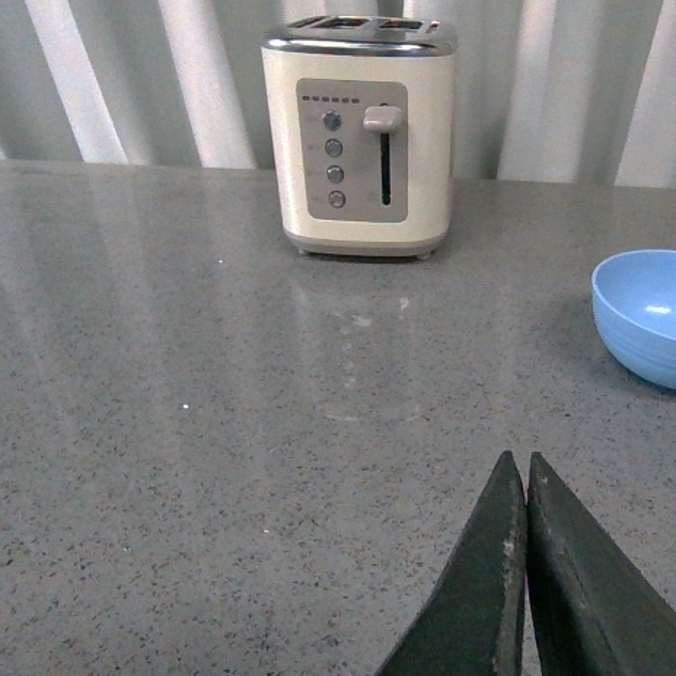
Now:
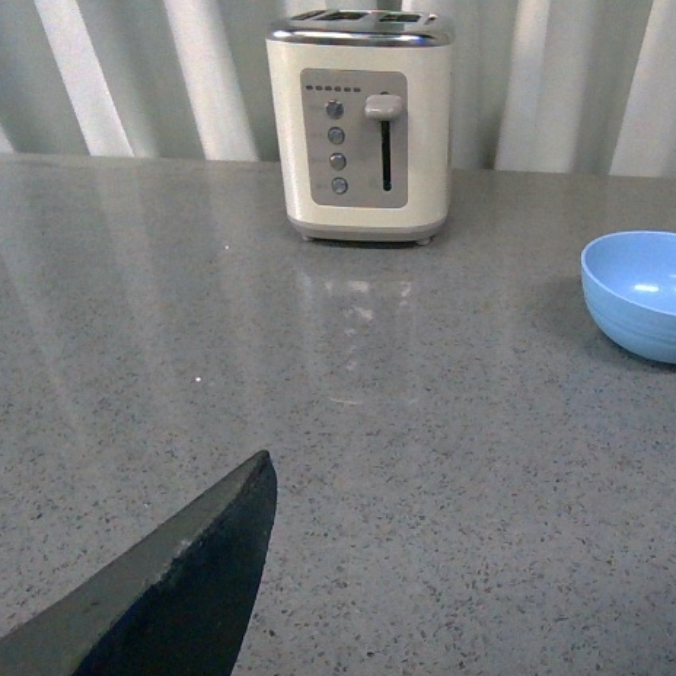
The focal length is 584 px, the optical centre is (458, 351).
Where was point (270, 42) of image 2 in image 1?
[266, 51]
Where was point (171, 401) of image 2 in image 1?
[156, 431]
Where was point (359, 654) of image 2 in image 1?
out of view
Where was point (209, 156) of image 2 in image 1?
[204, 163]
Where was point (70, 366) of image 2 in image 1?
[52, 391]
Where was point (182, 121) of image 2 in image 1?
[178, 127]
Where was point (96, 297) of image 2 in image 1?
[83, 315]
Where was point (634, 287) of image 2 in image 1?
[645, 309]
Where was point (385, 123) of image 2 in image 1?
[384, 135]
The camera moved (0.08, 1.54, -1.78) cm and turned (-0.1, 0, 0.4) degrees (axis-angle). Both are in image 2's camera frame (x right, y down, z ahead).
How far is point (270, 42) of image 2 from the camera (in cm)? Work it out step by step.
Match in image 1: (266, 51)
Lens distortion: small
Without the rotation = (266, 51) rotated by (0.1, 0, -0.4) degrees = (264, 51)
Parallax in y = 51 - 42 = 9 px, too small to triangulate
Depth ~ 44.7 cm
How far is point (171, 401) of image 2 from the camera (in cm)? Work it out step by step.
Match in image 1: (156, 431)
Lens distortion: small
Without the rotation = (156, 431) rotated by (0.1, 0, -0.4) degrees = (157, 432)
Parallax in y = 432 - 401 = 31 px
Pixels from centre = 432 - 351 = 81 px
Depth = (focal length * move down - pixels from centre * move ahead) / parallax = (584 * 1.54 - 81 * (-1.78)) / 31 = (899.36 - (-144.18)) / 31 = 1043.54 / 31 = 33.7 cm
